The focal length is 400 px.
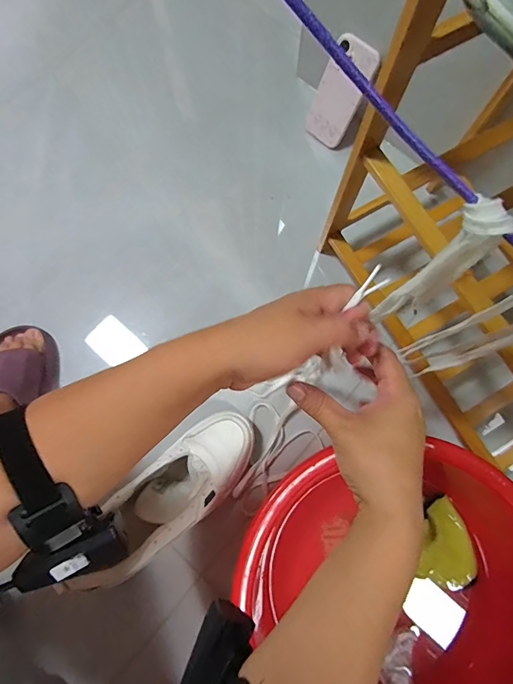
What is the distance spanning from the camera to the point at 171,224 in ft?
2.26

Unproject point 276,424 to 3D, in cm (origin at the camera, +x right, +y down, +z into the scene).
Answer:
(3.1, 12.3, 60.6)

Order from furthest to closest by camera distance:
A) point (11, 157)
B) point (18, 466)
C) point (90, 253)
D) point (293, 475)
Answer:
point (11, 157) > point (90, 253) > point (293, 475) > point (18, 466)

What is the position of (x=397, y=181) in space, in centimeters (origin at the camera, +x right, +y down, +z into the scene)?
(15.3, -17.4, 43.9)

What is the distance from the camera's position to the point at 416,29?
0.30 metres

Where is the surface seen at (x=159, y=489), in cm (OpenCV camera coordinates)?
(-13.3, 20.2, 55.7)

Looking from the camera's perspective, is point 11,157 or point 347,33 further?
point 11,157

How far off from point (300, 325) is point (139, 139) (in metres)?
0.61

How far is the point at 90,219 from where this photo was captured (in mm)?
694

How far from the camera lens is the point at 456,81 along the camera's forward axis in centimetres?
64.5

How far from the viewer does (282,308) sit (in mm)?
258

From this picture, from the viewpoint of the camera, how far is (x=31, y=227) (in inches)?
28.74

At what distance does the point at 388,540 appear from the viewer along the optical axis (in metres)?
0.24

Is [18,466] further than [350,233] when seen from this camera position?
No

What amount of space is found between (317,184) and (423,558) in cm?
60.7

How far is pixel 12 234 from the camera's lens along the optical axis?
2.412 ft

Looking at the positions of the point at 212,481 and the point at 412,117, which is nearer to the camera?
the point at 212,481

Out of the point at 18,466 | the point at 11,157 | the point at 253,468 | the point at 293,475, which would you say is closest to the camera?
the point at 18,466

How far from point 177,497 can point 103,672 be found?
0.933ft

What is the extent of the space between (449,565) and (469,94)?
713mm

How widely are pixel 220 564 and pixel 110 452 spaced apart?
1.348 feet

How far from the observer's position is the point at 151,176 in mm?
695

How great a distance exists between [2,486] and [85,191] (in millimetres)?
614
